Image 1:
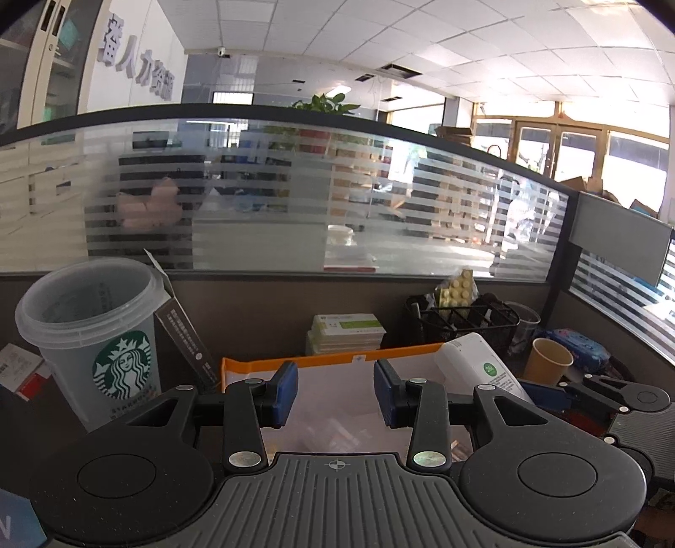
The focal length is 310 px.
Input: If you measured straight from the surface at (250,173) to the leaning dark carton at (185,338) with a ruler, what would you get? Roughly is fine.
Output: 0.21 m
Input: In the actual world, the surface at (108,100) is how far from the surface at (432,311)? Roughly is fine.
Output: 2.58 m
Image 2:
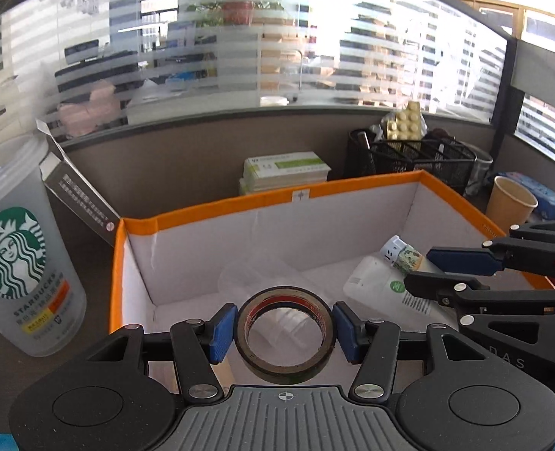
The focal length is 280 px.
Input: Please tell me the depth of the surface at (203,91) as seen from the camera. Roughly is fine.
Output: 0.29 m
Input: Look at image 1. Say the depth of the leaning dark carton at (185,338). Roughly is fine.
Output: 0.32 m
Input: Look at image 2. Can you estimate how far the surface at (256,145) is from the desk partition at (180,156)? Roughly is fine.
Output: 0.09 m
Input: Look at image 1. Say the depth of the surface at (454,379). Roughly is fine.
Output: 0.22 m
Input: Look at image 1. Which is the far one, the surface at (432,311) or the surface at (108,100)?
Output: The surface at (108,100)
